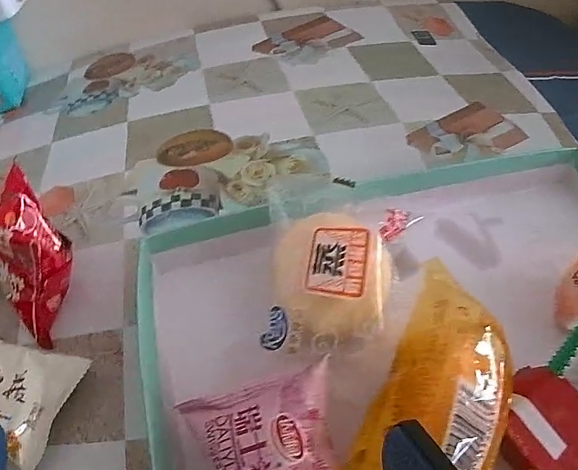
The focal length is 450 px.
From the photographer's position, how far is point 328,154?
303 mm

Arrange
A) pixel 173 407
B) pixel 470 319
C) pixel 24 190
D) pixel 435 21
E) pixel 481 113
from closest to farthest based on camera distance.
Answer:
pixel 470 319
pixel 173 407
pixel 24 190
pixel 481 113
pixel 435 21

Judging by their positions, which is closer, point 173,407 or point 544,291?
point 173,407

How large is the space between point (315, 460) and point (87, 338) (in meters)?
0.144

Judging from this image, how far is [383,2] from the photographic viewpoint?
442mm

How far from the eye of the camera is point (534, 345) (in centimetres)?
21.1

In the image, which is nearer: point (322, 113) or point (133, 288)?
point (133, 288)

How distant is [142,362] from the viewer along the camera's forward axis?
0.181 metres

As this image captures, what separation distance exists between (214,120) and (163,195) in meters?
0.082

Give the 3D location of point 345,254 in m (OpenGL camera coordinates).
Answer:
(0.024, -0.008, -0.189)

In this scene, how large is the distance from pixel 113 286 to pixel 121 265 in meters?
0.014

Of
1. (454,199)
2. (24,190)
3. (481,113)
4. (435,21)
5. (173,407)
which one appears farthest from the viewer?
(435,21)

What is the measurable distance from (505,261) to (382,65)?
0.692 feet

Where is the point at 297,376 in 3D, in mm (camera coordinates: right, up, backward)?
(4, -53, -166)

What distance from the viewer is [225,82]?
14.50 inches

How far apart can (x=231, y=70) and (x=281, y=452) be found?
1.067 feet

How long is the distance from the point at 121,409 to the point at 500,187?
0.259 m

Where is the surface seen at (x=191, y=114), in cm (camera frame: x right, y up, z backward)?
(-7.3, 9.5, -34.0)

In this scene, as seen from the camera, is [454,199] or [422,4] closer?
[454,199]

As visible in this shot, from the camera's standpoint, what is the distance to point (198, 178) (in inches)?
11.57

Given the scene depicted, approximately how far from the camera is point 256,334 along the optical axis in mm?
219

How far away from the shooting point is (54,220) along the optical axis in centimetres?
27.6

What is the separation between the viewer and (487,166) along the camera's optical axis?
0.260 meters
